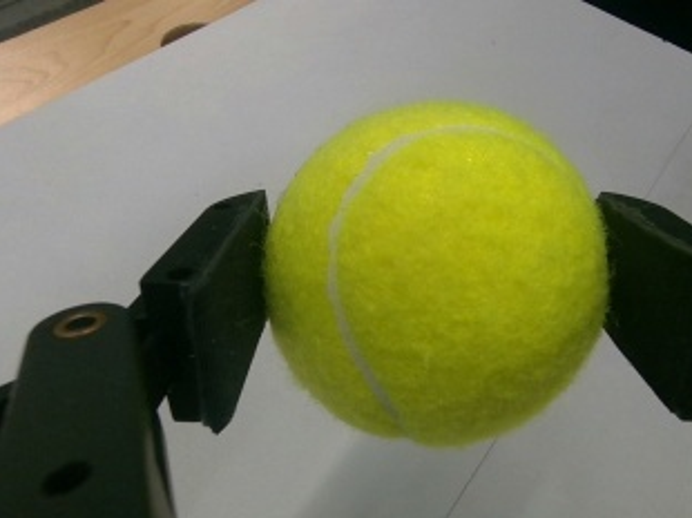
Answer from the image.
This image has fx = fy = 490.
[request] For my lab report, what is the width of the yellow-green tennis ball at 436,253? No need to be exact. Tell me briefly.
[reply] The yellow-green tennis ball at 436,253 has a width of 67 millimeters.
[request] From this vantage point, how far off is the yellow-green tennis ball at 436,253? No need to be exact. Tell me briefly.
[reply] The distance between the lens and the yellow-green tennis ball at 436,253 is 82 millimeters.
